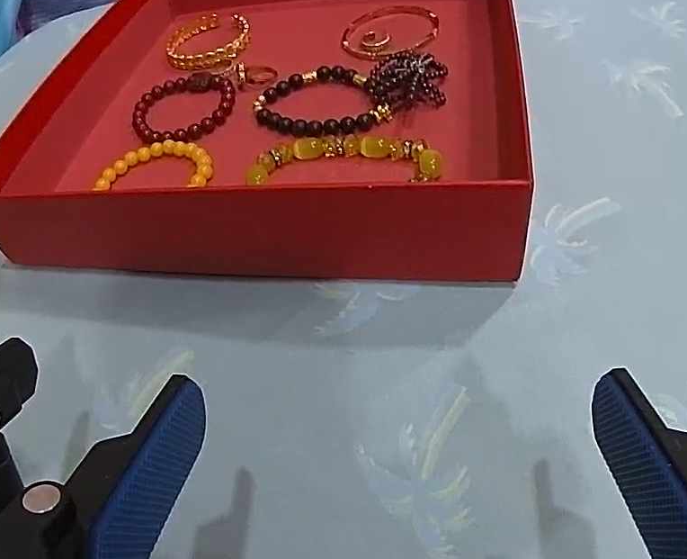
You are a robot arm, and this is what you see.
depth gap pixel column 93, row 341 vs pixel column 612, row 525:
72 millimeters
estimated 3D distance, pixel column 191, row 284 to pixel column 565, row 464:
156 millimeters
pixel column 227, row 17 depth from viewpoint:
360 millimeters
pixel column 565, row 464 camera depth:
157 millimeters
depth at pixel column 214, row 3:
366 millimeters
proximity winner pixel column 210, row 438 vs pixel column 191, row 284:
Pixel column 210, row 438
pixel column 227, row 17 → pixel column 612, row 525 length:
376 millimeters
